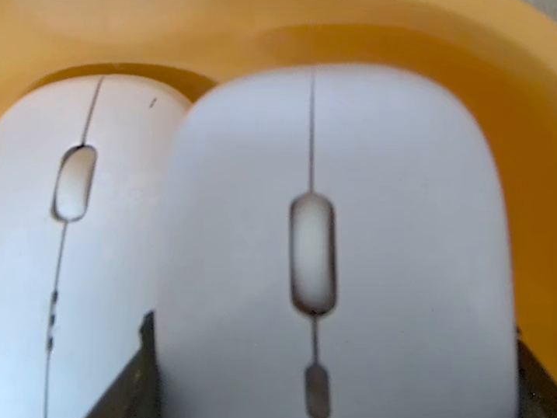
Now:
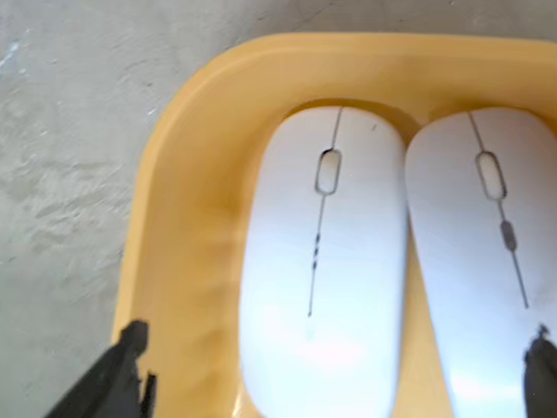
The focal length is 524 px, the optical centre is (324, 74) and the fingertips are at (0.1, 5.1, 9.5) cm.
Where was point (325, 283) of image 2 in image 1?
[67, 372]
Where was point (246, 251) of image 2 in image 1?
out of view
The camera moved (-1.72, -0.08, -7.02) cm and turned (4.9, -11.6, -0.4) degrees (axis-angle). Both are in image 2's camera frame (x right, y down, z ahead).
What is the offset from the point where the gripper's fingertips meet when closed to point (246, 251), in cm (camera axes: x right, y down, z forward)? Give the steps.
In image 1: out of view, so can't triangulate
Estimated depth ~ 18.6 cm
Right of the camera ~ -2.8 cm
Down from the camera ~ 5.9 cm
From the fingertips = (right, down, depth) - fingertips = (-2.8, 5.9, 18.6) - (0.1, 5.1, 9.5) = (-2.9, 0.8, 9.1) cm
Between the fingers? no
